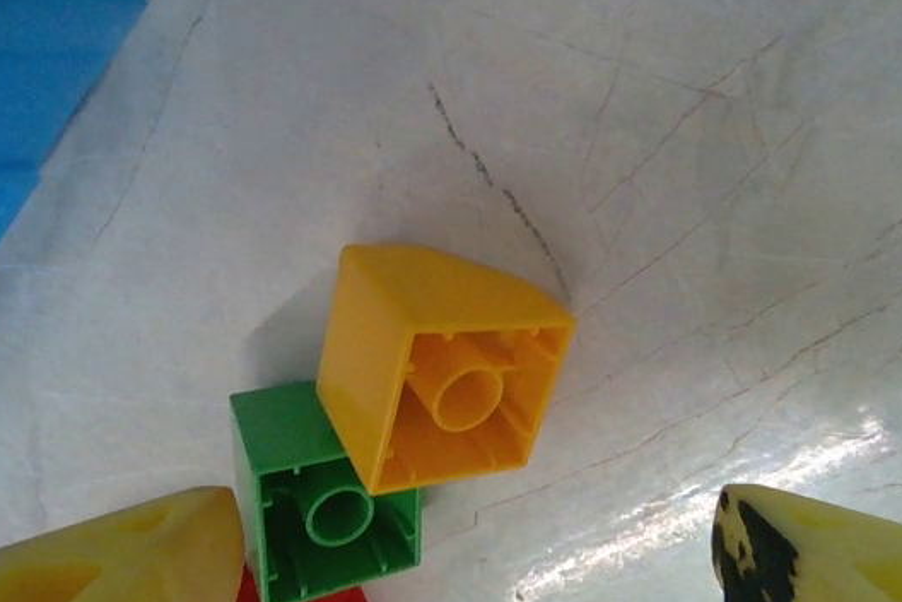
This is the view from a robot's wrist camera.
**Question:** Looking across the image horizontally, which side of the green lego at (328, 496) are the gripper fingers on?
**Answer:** right

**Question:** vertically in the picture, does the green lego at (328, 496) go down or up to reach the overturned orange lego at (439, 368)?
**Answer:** up

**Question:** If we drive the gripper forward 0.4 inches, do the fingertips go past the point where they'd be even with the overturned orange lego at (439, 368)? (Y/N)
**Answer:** N

